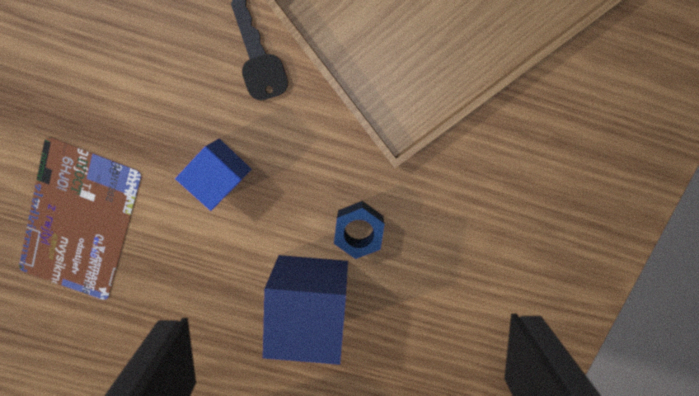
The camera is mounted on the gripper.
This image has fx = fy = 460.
Judging by the wrist camera, the tool tip reaches alignment with the surface at [25, 73] by moving up.
Judging by the wrist camera, the tool tip reaches alignment with the key at pixel [259, 62] by moving up.
Judging by the wrist camera, the tool tip reaches alignment with the cube at pixel [213, 173] by moving up.
To be aimed dead at the surface at [433, 44], I should move in my camera view up.
